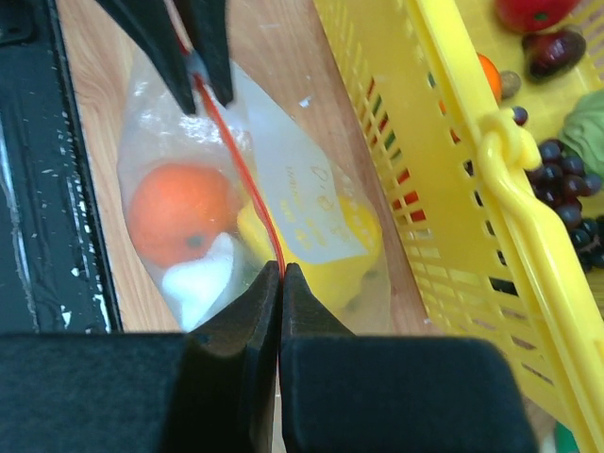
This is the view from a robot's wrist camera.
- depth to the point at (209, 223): 21.1 cm
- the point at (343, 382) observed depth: 3.1 cm
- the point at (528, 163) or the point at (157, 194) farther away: The point at (157, 194)
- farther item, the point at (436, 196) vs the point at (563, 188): The point at (563, 188)
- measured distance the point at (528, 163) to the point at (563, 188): 23.0 cm
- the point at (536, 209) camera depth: 12.6 cm
